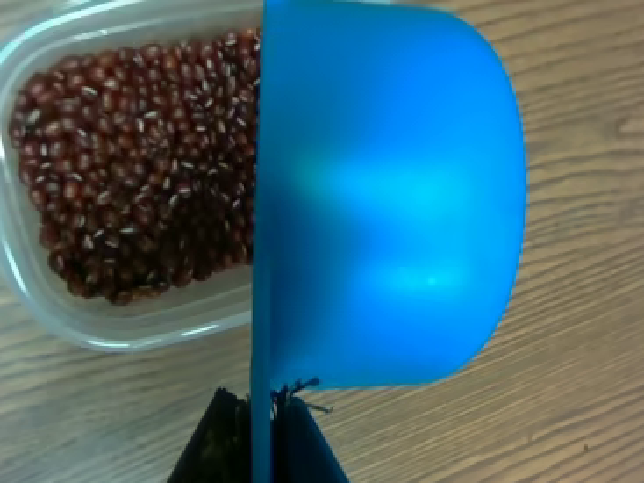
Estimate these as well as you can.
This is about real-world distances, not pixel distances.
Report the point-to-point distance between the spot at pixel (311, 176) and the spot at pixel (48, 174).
12.7 cm

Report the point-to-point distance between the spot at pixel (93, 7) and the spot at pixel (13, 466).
20.1 cm

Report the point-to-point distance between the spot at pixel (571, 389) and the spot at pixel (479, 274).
29.6 cm

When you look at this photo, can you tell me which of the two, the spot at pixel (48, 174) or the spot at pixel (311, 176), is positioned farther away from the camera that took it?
the spot at pixel (48, 174)

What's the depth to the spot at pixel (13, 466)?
24.7 cm

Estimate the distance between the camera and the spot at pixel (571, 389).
36.1 cm

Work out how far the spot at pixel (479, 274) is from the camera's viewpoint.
10.4 cm

